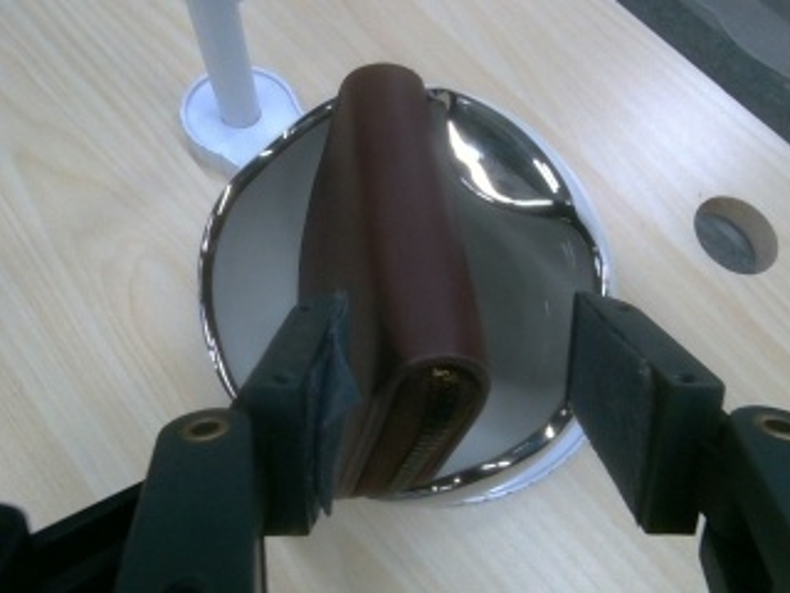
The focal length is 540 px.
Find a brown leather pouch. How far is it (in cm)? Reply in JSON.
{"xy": [381, 253], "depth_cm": 9.9}
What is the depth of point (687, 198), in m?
0.298
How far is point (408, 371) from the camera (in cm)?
10.0
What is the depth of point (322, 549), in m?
0.213
